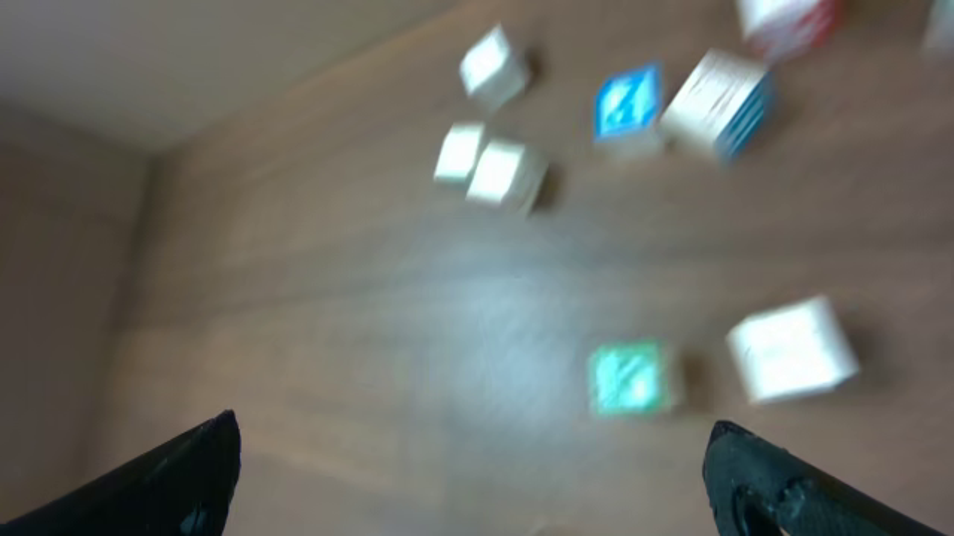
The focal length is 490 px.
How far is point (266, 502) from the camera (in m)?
0.400
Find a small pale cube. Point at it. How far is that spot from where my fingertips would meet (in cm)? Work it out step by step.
Where the fingertips would meet: at (471, 443), depth ≈ 9.5 cm
Small pale cube: at (713, 116), depth ≈ 22.2 cm
Forward = object depth − fingertip depth = 22.2 − 9.5 = 12.7 cm
Right of the fingertips ≈ 11.1 cm
Down from the fingertips ≈ -10.4 cm
Straight-line distance = √(forward² + right² + down²) = √(12.7² + 11.1² + (-10.4)²) = 19.8 cm
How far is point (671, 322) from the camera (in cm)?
24.1
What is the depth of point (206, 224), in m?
0.587
